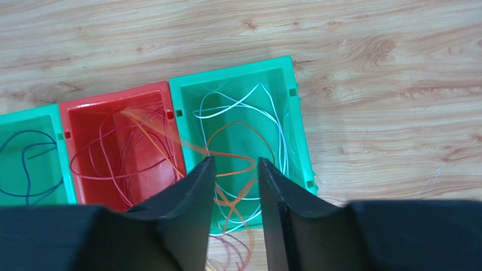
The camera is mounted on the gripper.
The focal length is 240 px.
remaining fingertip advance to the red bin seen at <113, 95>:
10.4cm
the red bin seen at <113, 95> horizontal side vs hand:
Left
